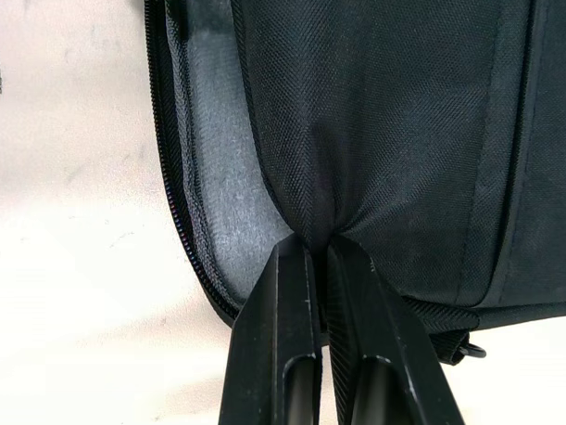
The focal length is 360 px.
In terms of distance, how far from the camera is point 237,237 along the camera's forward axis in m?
0.10

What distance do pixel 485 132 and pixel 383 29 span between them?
46 mm

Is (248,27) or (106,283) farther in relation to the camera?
(106,283)

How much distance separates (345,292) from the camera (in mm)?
69

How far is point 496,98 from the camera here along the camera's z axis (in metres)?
0.11

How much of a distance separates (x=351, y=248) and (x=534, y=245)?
7.9cm

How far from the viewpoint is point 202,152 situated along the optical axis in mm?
103

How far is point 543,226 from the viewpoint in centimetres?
11.8

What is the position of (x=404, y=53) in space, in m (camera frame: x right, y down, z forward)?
(0.034, -0.045, 0.102)

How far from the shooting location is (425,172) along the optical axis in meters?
0.11

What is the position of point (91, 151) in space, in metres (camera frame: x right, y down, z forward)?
(-0.062, -0.019, 0.116)

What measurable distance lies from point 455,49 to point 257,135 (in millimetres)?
67

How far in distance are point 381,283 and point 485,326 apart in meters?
0.07

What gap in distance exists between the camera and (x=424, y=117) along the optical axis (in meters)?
0.11

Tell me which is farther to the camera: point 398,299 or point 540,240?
point 540,240

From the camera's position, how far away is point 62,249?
0.379 ft

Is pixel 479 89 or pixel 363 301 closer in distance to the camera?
pixel 363 301

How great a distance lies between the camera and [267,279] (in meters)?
0.07

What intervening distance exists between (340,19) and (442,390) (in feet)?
0.26

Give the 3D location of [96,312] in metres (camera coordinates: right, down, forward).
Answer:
(-0.060, 0.032, 0.117)
